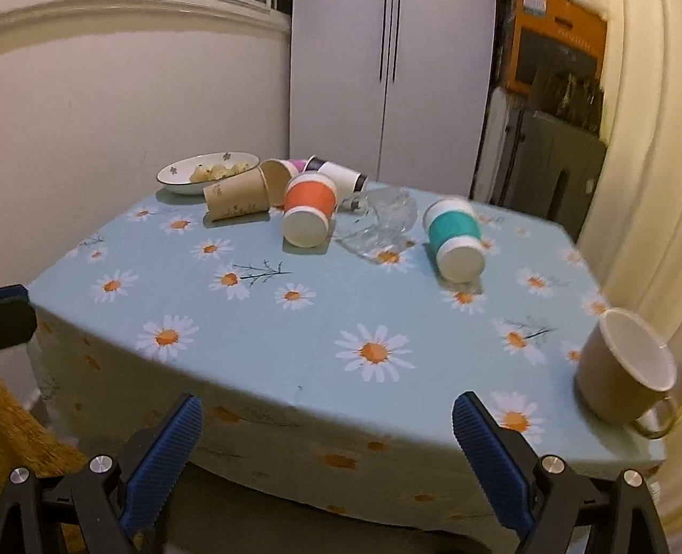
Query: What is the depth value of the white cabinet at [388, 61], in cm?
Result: 136.5 cm.
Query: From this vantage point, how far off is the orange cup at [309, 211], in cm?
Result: 37.4 cm.
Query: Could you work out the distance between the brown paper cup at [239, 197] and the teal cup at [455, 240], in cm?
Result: 29.2 cm.
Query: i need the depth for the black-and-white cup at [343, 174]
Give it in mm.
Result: 482 mm.
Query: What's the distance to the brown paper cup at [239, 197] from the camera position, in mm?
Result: 438 mm.
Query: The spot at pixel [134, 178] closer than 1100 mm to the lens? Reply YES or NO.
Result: YES.
